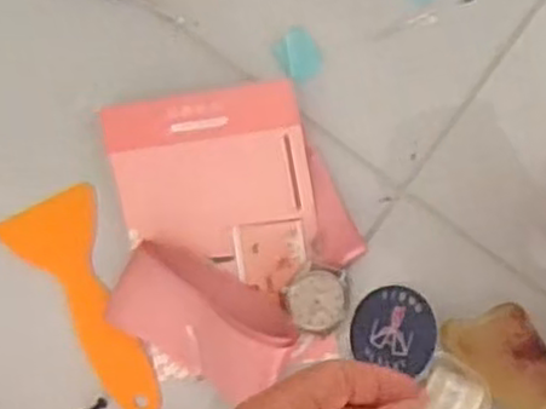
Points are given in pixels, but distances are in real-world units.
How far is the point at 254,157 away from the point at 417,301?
106mm

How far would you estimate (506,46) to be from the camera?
41.7 cm

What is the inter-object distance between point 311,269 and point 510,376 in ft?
0.371

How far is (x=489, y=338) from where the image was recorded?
0.423m

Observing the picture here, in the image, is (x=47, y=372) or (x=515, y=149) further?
(x=47, y=372)

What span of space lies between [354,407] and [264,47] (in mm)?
180

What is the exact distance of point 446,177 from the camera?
0.430 metres

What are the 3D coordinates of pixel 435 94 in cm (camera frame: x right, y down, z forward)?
(8.0, -5.4, 42.7)

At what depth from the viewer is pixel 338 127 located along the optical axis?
43.1 centimetres

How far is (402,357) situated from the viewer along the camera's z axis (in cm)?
41.8

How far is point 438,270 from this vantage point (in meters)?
0.433

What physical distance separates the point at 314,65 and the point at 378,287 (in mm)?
114

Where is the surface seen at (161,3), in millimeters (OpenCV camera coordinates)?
(-54, -98, 441)

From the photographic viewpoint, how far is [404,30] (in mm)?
426

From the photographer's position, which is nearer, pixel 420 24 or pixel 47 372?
pixel 420 24

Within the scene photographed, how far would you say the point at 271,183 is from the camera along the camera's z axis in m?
0.428

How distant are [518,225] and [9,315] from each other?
26.7cm

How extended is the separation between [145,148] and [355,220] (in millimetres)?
108

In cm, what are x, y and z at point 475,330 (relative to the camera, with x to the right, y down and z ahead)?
(10.1, 6.3, 42.5)

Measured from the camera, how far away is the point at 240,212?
43.5cm
